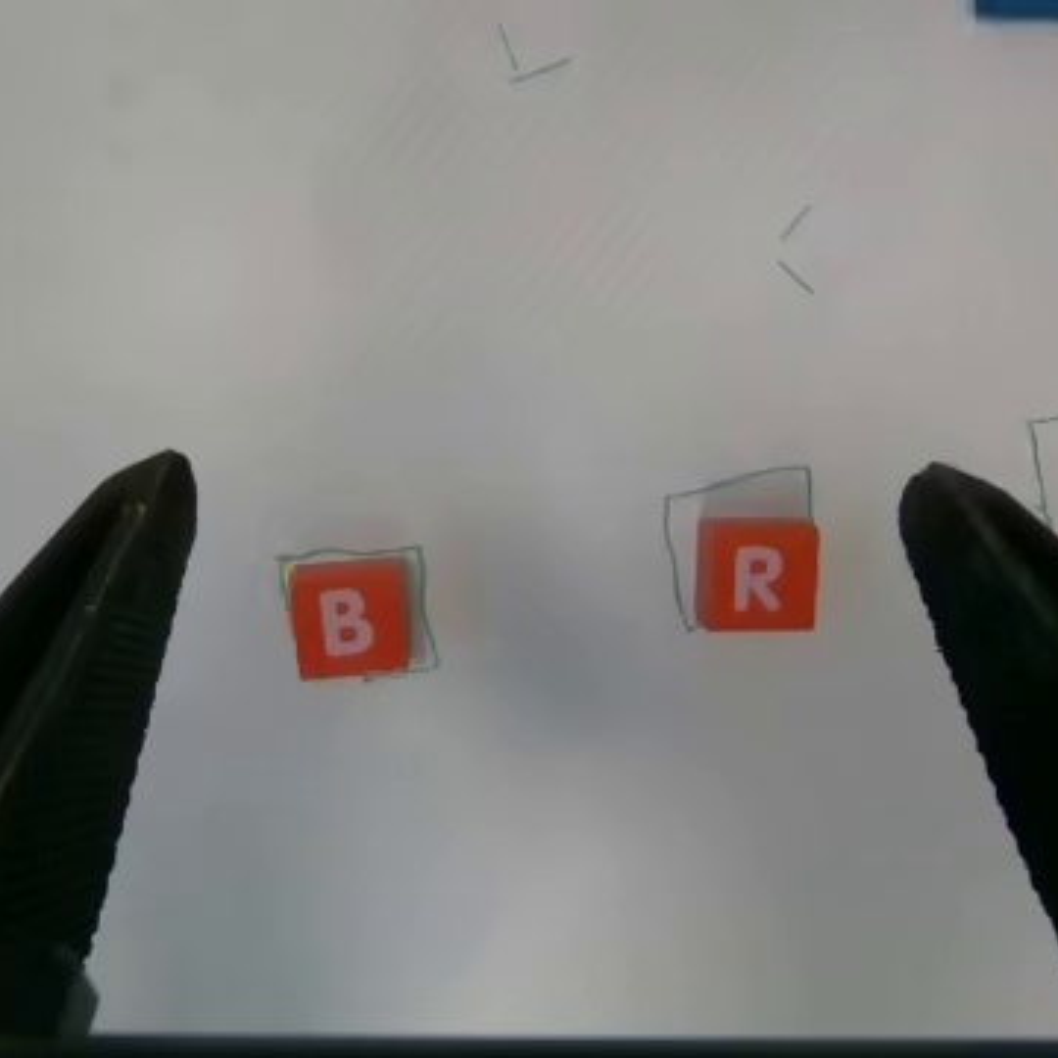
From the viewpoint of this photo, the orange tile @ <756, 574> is 10.1 inches away.
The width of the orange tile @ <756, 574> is 1.3 inches.
